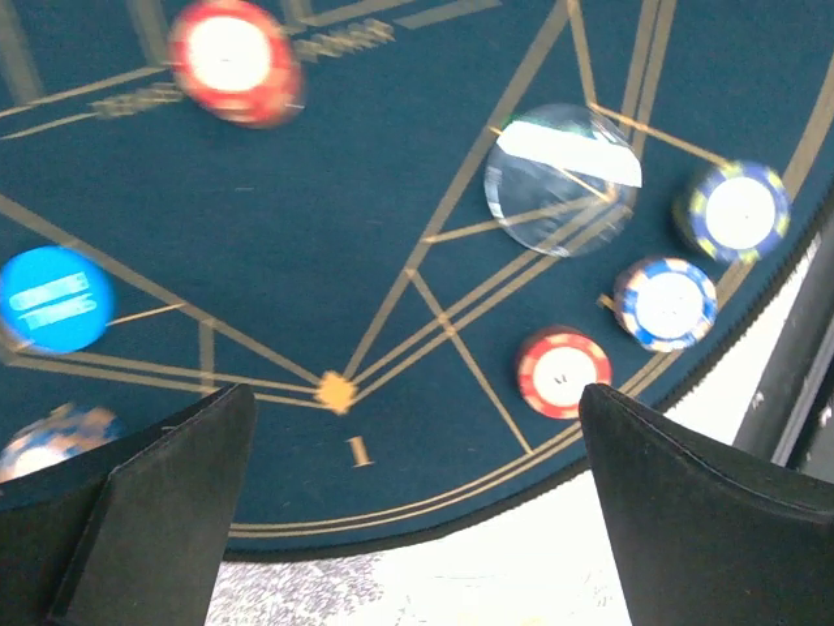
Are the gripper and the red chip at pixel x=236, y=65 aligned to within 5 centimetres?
No
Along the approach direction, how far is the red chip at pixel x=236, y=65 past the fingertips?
12.9 centimetres
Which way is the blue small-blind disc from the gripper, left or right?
Left
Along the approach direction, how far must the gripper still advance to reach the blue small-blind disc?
9.2 centimetres
